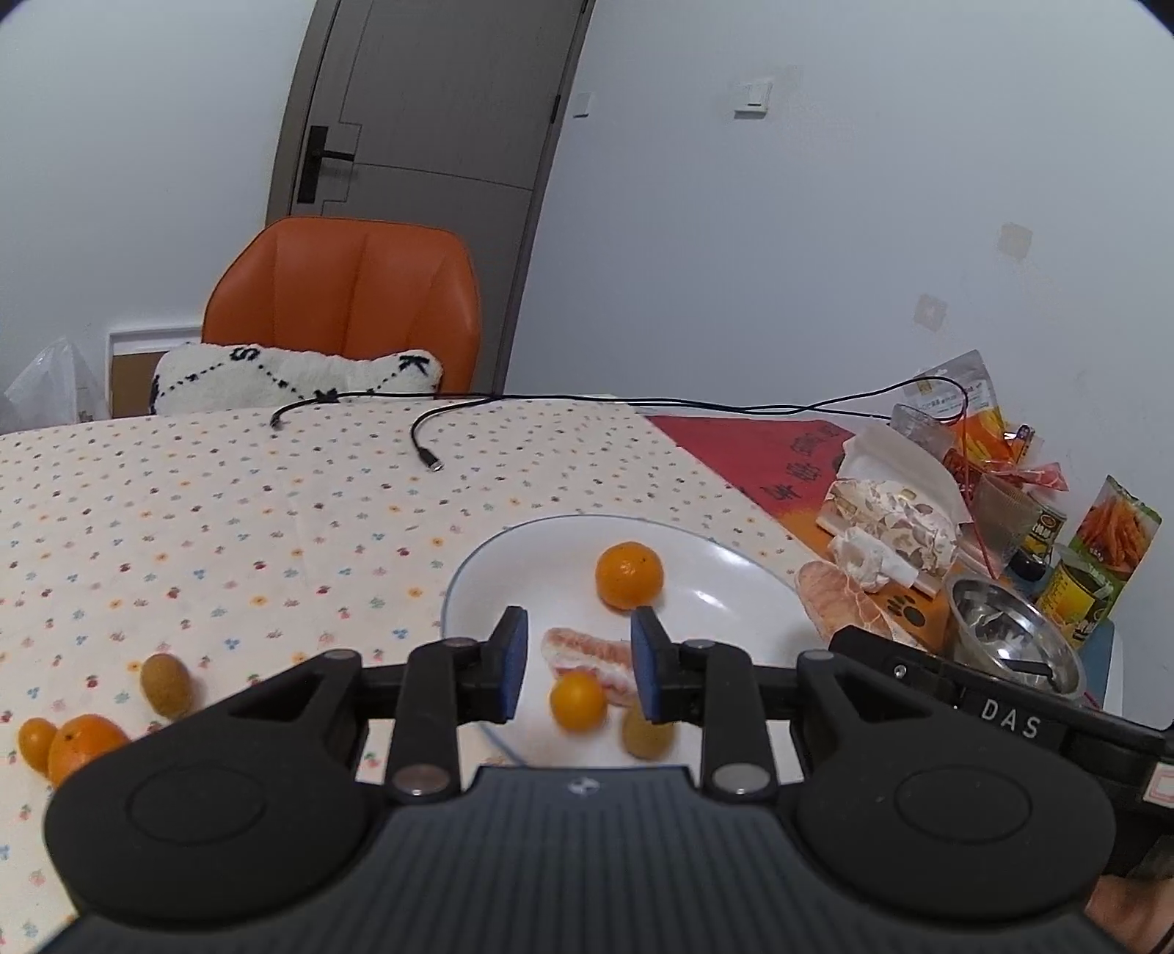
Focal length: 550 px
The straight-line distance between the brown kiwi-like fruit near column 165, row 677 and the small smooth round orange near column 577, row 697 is 17.4 centimetres.
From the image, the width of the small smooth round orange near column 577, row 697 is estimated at 2.3 centimetres.
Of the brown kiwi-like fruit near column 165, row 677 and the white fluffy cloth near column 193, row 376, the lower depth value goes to the brown kiwi-like fruit.
